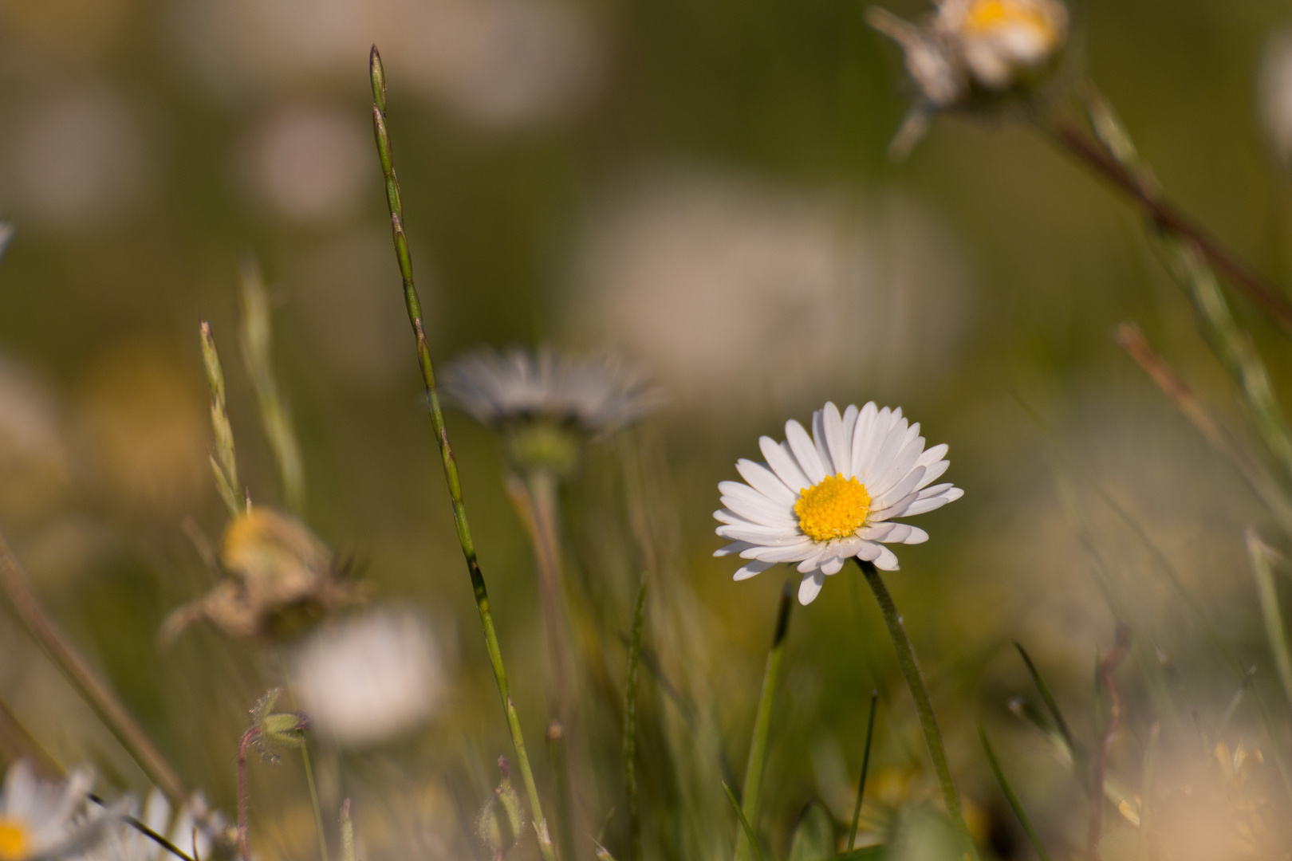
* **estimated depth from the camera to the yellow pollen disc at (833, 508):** 11.2 centimeters
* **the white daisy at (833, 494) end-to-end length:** 2.1 centimeters
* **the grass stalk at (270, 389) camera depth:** 14.3 centimeters
